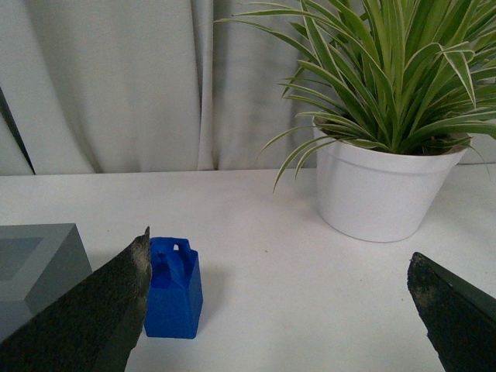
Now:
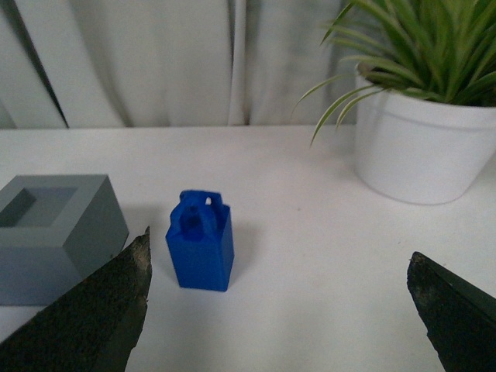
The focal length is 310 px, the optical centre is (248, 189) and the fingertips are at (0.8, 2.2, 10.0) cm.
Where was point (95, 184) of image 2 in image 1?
[62, 233]
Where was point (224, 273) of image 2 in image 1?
[192, 319]
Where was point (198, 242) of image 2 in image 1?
[165, 288]
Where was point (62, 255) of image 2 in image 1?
[23, 309]
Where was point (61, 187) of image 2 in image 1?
[25, 237]
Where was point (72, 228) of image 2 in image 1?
[35, 280]
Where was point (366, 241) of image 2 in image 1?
[331, 280]
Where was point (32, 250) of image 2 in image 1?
out of view
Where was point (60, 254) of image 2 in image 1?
[22, 308]
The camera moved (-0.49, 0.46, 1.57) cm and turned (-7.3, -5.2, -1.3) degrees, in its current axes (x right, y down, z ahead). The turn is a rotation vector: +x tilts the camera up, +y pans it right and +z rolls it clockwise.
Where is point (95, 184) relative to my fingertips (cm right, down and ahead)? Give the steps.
Same point in image 1: (62, 233)
Lens distortion: small
Without the rotation = (62, 233) rotated by (7.3, 5.2, 1.3) degrees = (99, 188)
Shift in x = 99 - 95 = 4 px, too small to triangulate
Depth by eye: about 27.6 cm
Right of the camera = (x - centre x) * depth / focal length = (95 - 248) * 27.6 / 310 = -13.6 cm
Down from the camera = (y - centre y) * depth / focal length = (184 - 189) * 27.6 / 310 = -0.4 cm
From the fingertips = (right, down, depth) - fingertips = (-13.6, -0.4, 27.6) - (0.8, 2.2, 10.0) = (-14.4, -2.6, 17.6) cm
Between the fingers? no
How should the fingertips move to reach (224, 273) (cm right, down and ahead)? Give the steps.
Same point in image 1: (192, 319)
Lens distortion: small
Without the rotation = (192, 319) rotated by (7.3, 5.2, 1.3) degrees = (220, 273)
Shift in x = 220 - 224 = -4 px, too small to triangulate
Depth by eye: about 26.8 cm
Right of the camera = (x - centre x) * depth / focal length = (224 - 248) * 26.8 / 310 = -2.1 cm
Down from the camera = (y - centre y) * depth / focal length = (273 - 189) * 26.8 / 310 = 7.3 cm
From the fingertips = (right, down, depth) - fingertips = (-2.1, 7.3, 26.8) - (0.8, 2.2, 10.0) = (-2.9, 5.1, 16.8) cm
Between the fingers? no
